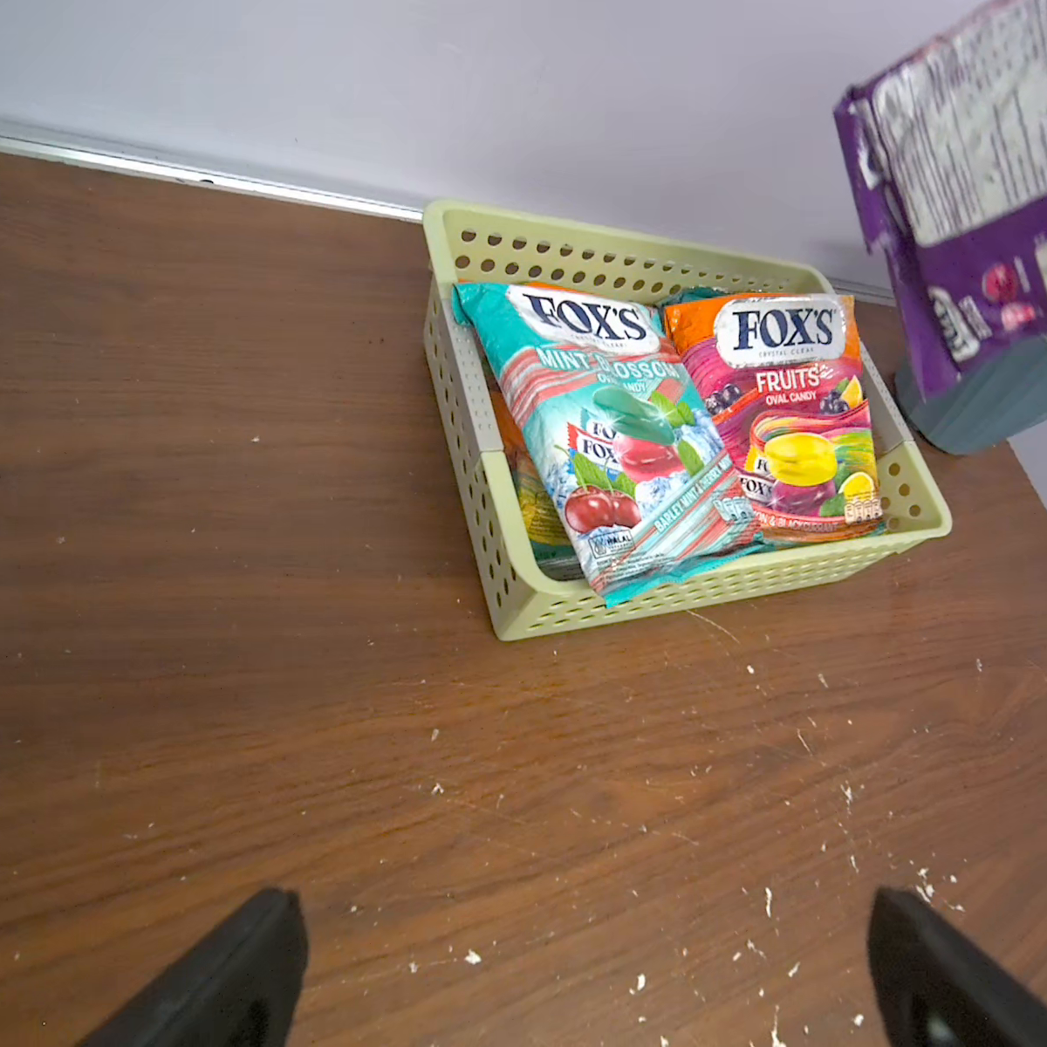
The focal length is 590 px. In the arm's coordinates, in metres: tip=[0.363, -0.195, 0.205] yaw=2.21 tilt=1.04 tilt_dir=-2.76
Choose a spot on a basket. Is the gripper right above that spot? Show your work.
Basket: at (486, 245)
Spot straight below the gripper: (398, 904)
Gap right in the picture ≈ -0.005 m (measured in the arm's xy plane; from this camera angle, the point appears right of the landing spot)
Gap up in the picture ≈ 0.313 m
Picture right, in the arm's axes = (cos(yaw), sin(yaw)) = (cos(2.21), sin(2.21)) = (-0.597, 0.803)
Picture up, in the arm's axes = (-sin(yaw), cos(yaw)) = (-0.803, -0.597)
Move = gap right * picture right + gap up * picture up = -0.005 * (-0.597, 0.803) + 0.313 * (-0.803, -0.597) = (-0.248, -0.191) m
New position = tip + move = (0.363, -0.195) + (-0.248, -0.191) = (0.115, -0.386) m
Distance to move = sqrt((-0.248)^2 + (-0.191)^2) = 0.313 m
Lined up (within 0.02 m)? 0.313 >= 0.02, so no
